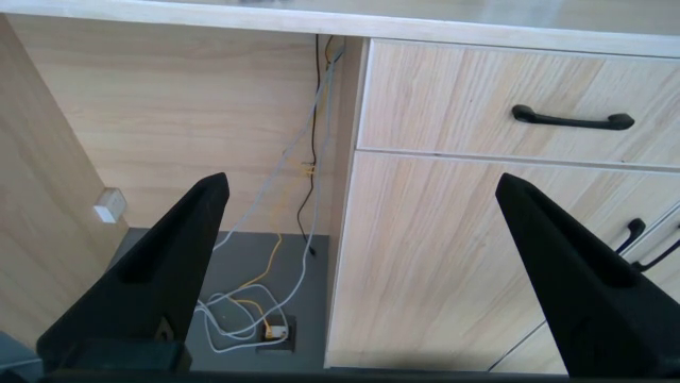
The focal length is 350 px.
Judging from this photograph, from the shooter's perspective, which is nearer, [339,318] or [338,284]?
[338,284]

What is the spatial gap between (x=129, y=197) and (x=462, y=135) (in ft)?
3.831

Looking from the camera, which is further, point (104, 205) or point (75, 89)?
point (104, 205)

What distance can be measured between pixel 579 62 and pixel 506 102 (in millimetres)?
61

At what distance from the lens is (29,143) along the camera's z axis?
2.748 feet

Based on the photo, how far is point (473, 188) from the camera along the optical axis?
1.348 ft

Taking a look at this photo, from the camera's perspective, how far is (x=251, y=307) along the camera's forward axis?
1108 millimetres

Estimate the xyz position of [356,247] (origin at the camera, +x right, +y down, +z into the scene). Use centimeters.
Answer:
(1.8, 6.1, 50.3)

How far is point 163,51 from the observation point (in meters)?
0.808

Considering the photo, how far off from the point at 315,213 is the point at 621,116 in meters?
0.954

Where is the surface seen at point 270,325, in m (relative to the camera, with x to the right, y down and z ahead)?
(-0.222, 0.366, 1.082)

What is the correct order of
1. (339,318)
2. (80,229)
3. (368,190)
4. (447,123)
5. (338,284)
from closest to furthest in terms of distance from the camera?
(447,123)
(368,190)
(338,284)
(339,318)
(80,229)

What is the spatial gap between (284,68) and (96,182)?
2.317 feet

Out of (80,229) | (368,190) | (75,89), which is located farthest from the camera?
(80,229)

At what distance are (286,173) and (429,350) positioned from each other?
0.622 m

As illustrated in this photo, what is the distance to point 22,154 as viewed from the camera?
82.3 centimetres

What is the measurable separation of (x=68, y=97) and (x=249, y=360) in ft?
2.804

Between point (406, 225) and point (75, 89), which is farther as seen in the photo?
point (75, 89)

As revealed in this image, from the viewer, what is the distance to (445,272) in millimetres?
562

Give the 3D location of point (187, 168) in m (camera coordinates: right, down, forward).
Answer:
(-0.473, -0.109, 1.072)

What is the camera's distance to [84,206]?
3.371ft

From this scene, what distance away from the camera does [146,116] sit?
0.939 meters

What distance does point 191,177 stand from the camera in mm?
1100
